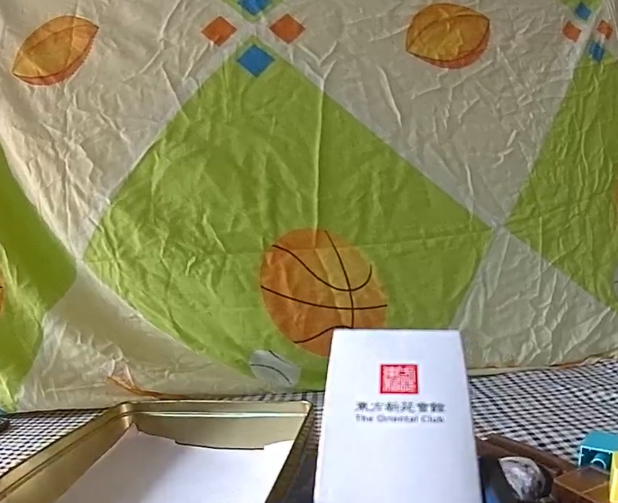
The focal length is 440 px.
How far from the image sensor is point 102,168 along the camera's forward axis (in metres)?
0.503

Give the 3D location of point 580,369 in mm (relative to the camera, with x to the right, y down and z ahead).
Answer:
(390, 157, 523)

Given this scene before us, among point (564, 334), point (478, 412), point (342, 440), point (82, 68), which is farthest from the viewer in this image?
point (564, 334)

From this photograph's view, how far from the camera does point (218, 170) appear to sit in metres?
0.517

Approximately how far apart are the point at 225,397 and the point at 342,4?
555 mm

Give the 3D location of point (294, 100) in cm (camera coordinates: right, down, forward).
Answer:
(-2.5, -19.3, 53.2)

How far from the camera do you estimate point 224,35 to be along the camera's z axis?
529mm

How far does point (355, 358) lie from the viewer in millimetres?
120

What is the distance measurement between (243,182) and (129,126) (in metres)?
0.172

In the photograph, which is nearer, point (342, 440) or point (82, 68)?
point (342, 440)

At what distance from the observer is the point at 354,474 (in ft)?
0.299

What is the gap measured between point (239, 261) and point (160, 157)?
0.167 meters

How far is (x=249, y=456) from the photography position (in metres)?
0.345

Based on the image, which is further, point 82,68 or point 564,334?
point 564,334

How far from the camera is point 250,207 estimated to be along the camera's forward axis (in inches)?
20.43

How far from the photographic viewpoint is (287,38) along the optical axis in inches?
21.13

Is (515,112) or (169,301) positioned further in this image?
(515,112)

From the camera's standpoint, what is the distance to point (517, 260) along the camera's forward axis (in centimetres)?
54.7

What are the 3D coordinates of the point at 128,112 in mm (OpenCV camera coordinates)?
(-235, -187, 510)

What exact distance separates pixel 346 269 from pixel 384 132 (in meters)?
0.184

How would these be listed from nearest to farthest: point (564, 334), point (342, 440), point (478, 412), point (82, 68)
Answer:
1. point (342, 440)
2. point (478, 412)
3. point (82, 68)
4. point (564, 334)

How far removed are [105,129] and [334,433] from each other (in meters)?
0.531

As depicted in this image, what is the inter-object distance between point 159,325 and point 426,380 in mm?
469
